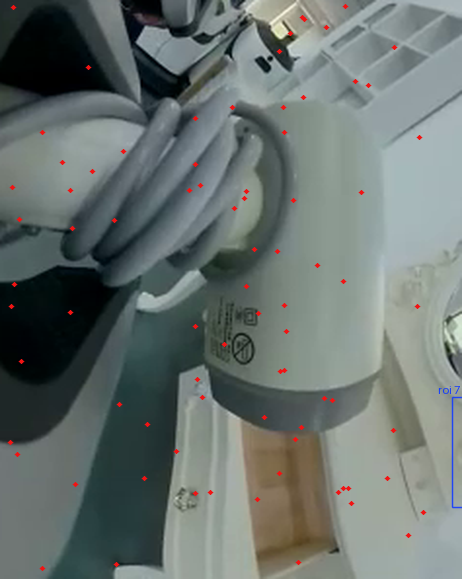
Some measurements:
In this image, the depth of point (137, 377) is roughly 1234 mm.
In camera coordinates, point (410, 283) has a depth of 929 mm.
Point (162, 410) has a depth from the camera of 1251 mm.
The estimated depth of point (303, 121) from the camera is 88 mm.
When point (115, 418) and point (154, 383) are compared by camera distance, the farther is point (154, 383).
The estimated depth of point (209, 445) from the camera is 476 mm.
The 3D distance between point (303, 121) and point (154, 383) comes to 1320 mm.
